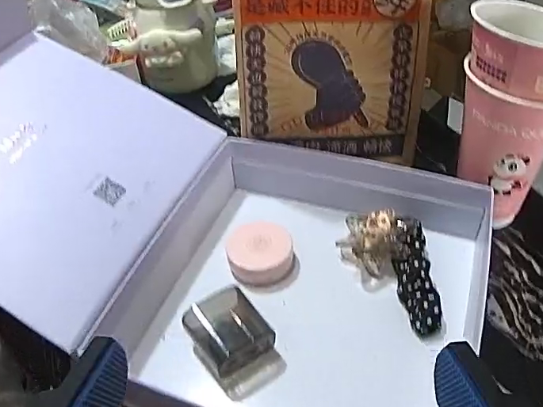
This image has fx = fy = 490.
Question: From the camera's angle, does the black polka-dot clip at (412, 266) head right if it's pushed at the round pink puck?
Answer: no

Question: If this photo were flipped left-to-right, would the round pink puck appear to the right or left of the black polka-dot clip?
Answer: right

